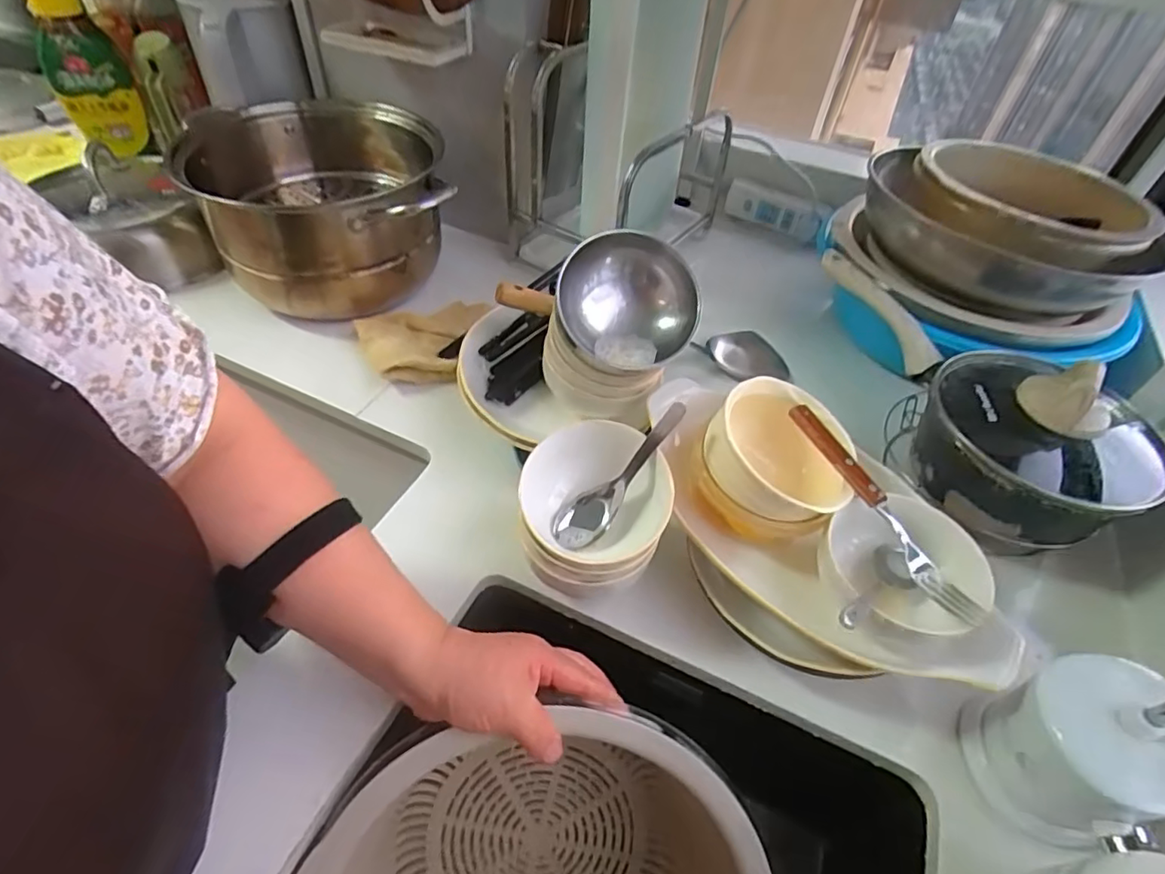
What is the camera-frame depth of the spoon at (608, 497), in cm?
44.4
